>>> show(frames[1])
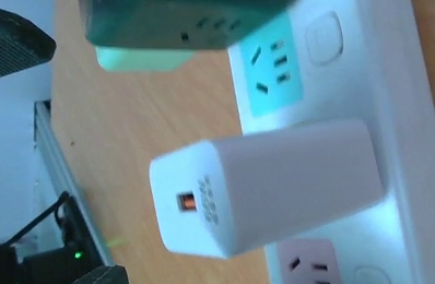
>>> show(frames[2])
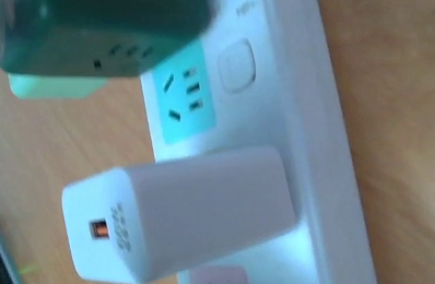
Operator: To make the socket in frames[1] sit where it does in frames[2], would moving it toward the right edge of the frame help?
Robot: no
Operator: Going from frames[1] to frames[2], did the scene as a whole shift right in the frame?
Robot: no
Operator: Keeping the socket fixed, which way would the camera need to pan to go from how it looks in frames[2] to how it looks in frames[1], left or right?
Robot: left
